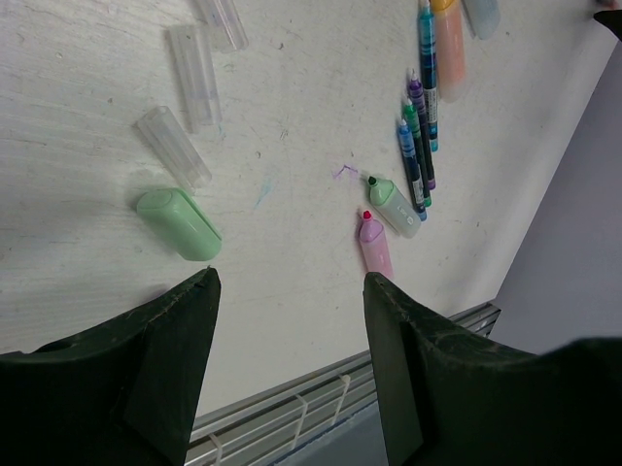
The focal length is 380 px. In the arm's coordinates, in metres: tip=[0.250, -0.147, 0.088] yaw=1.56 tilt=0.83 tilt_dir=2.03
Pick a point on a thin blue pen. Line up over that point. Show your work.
Thin blue pen: pixel (406, 143)
Where the gripper would land: (212, 228)
Gap right in the image ≈ 0.178 m
Gap up in the image ≈ 0.001 m
Image right, in the arm's axes = (cos(yaw), sin(yaw)) = (cos(1.56), sin(1.56)) = (0.011, 1.000)
Image up, in the arm's axes = (-sin(yaw), cos(yaw)) = (-1.000, 0.011)
Move = gap right * image right + gap up * image up = 0.178 * (0.011, 1.000) + 0.001 * (-1.000, 0.011) = (0.001, 0.178) m
New position = tip + move = (0.250, -0.147) + (0.001, 0.178) = (0.251, 0.031) m
Distance to move = sqrt(0.001^2 + 0.178^2) = 0.178 m
Already lined up (within 0.02 m)? 0.178 >= 0.02, so no
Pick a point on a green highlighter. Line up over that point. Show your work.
Green highlighter: pixel (169, 211)
Where the gripper would land: (212, 228)
Gap right in the image ≈ -0.019 m
Gap up in the image ≈ 0.017 m
Image right, in the arm's axes = (cos(yaw), sin(yaw)) = (cos(1.56), sin(1.56)) = (0.011, 1.000)
Image up, in the arm's axes = (-sin(yaw), cos(yaw)) = (-1.000, 0.011)
Move = gap right * image right + gap up * image up = -0.019 * (0.011, 1.000) + 0.017 * (-1.000, 0.011) = (-0.017, -0.019) m
New position = tip + move = (0.250, -0.147) + (-0.017, -0.019) = (0.233, -0.166) m
Distance to move = sqrt((-0.017)^2 + (-0.019)^2) = 0.025 m
Already lined up (within 0.02 m)? 0.025 >= 0.02, so no
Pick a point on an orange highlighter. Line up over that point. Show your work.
Orange highlighter: pixel (448, 16)
Where the gripper would land: (212, 228)
Gap right in the image ≈ 0.195 m
Gap up in the image ≈ 0.086 m
Image right, in the arm's axes = (cos(yaw), sin(yaw)) = (cos(1.56), sin(1.56)) = (0.011, 1.000)
Image up, in the arm's axes = (-sin(yaw), cos(yaw)) = (-1.000, 0.011)
Move = gap right * image right + gap up * image up = 0.195 * (0.011, 1.000) + 0.086 * (-1.000, 0.011) = (-0.084, 0.196) m
New position = tip + move = (0.250, -0.147) + (-0.084, 0.196) = (0.166, 0.049) m
Distance to move = sqrt((-0.084)^2 + 0.196^2) = 0.213 m
Already lined up (within 0.02 m)? 0.213 >= 0.02, so no
